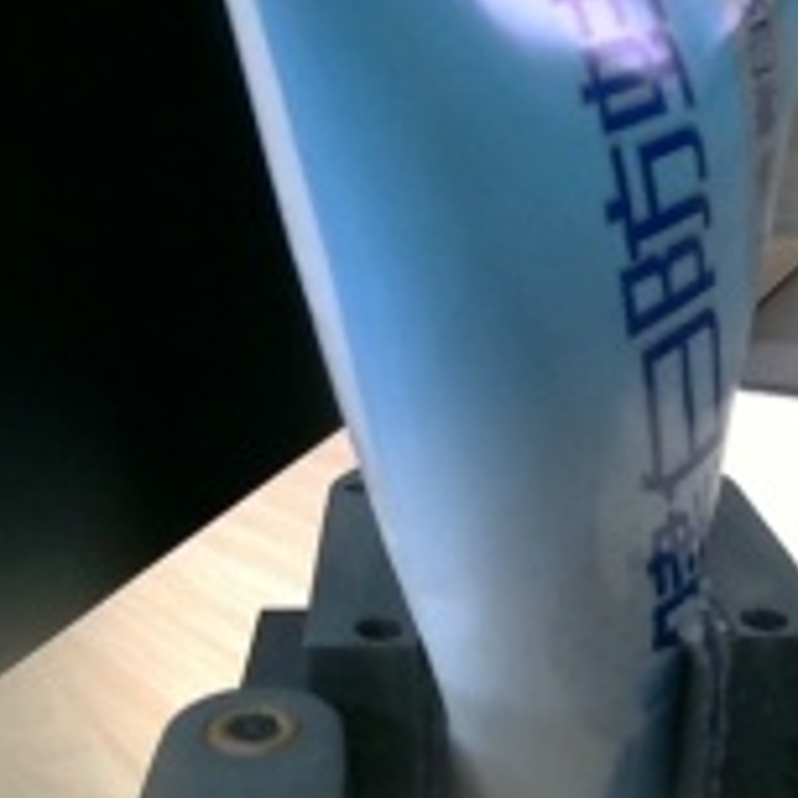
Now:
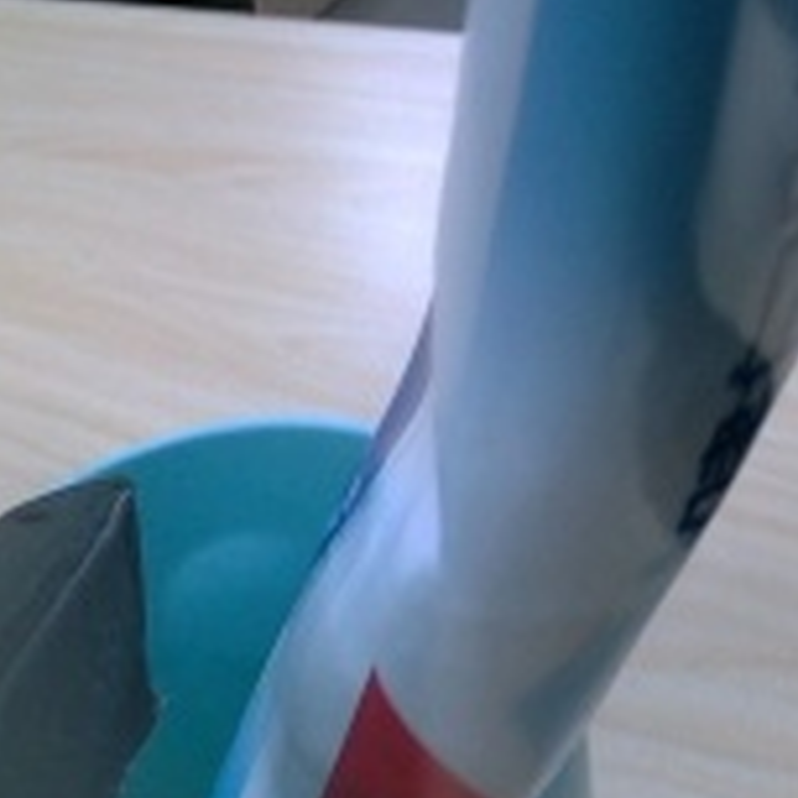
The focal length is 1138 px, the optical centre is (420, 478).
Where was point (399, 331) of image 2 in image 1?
out of view
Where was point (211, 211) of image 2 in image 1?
hidden
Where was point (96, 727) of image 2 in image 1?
on the gripper
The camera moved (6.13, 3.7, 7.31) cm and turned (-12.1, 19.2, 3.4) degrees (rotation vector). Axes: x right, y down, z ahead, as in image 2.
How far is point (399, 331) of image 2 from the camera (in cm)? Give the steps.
Match in image 1: out of view, so can't triangulate
Depth ~ 33.1 cm
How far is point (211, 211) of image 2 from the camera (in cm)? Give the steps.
Match in image 1: hidden, so can't triangulate
Depth ~ 39.5 cm
